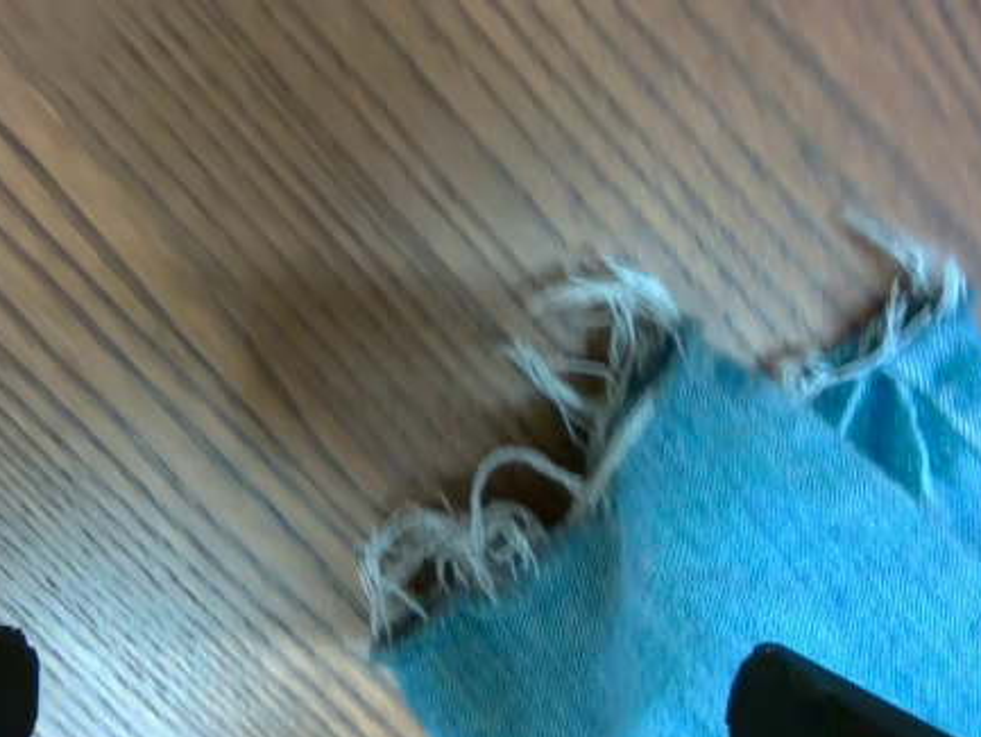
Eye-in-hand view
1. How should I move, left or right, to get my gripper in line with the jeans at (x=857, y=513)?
right
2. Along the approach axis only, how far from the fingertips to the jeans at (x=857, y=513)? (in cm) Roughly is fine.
5 centimetres ahead.
